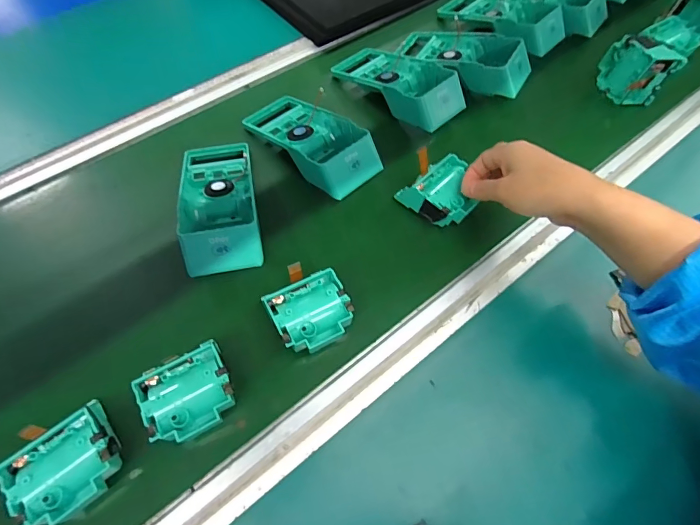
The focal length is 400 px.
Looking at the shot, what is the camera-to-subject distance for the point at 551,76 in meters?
0.654

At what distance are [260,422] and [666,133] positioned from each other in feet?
2.119

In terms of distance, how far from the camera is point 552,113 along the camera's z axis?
23.90 inches

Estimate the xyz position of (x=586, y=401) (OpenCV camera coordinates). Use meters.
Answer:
(0.226, 0.134, 0.402)

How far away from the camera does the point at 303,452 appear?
13.81 inches

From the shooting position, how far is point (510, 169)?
0.395m

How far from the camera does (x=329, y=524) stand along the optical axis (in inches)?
13.03

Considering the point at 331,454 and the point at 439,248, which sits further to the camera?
the point at 439,248

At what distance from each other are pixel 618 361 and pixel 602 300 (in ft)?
0.214

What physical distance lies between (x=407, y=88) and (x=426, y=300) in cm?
31.7

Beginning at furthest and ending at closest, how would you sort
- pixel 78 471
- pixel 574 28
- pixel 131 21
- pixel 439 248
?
pixel 131 21 → pixel 574 28 → pixel 439 248 → pixel 78 471

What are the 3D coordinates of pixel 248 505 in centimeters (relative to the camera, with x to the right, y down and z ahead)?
(-8.4, 20.0, 32.7)

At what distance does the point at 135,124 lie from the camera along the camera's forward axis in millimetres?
531

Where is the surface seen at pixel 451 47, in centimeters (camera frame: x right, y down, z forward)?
(15.2, -32.6, 62.0)

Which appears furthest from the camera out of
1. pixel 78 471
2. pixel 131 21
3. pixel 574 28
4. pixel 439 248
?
pixel 131 21

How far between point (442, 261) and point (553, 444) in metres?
0.203

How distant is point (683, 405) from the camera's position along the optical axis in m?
0.399

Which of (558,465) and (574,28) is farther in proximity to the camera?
(574,28)

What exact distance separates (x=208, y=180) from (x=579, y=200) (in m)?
0.384

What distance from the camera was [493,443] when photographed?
37.0cm

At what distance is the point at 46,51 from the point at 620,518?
1224mm

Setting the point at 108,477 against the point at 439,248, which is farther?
the point at 439,248

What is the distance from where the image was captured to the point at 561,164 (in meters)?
0.363
